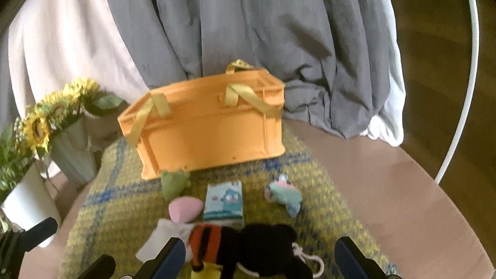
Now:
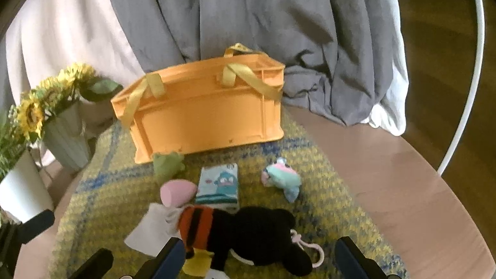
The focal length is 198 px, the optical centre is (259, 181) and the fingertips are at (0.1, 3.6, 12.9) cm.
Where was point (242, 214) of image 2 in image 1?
[248, 229]
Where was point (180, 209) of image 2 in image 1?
[189, 226]
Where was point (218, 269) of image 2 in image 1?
out of view
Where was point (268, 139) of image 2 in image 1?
[270, 155]
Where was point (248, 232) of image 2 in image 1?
[253, 246]
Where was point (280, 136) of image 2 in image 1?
[281, 152]
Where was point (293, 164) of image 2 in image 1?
[294, 179]
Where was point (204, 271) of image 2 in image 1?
out of view
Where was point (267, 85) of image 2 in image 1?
[268, 104]
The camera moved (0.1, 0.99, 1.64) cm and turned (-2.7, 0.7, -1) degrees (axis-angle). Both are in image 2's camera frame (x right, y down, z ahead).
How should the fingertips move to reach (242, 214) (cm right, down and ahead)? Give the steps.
Same point in image 1: (248, 229)
Lens distortion: small
With the camera's turn undone = (248, 229) rotated by (2.7, -0.7, 1) degrees = (245, 219)
Parallax in y = 219 - 214 = 5 px, too small to triangulate
Estimated depth ≈ 17.9 cm
Right of the camera = (x - centre x) × depth / focal length = (242 - 259) × 17.9 / 198 = -1.5 cm
Down from the camera = (y - centre y) × depth / focal length = (214 - 181) × 17.9 / 198 = 3.0 cm
From the fingertips = (right, down, depth) - fingertips = (-1.5, 3.0, 17.9) - (0.1, 3.6, 12.9) = (-1.6, -0.6, 5.0) cm
Would the fingertips close on that exact spot? no
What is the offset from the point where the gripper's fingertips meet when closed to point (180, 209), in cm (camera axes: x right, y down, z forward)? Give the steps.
Same point in image 1: (189, 226)
Lens distortion: small
With the camera's turn undone = (189, 226) rotated by (2.7, -0.7, 1) degrees = (186, 215)
Parallax in x = 186 - 180 = 6 px, too small to triangulate
Estimated depth ≈ 24.1 cm
Right of the camera ≈ -10.3 cm
Down from the camera ≈ 3.6 cm
From the fingertips = (right, down, depth) - fingertips = (-10.3, 3.6, 24.1) - (0.1, 3.6, 12.9) = (-10.4, 0.0, 11.2) cm
Would the fingertips close on that exact spot? no
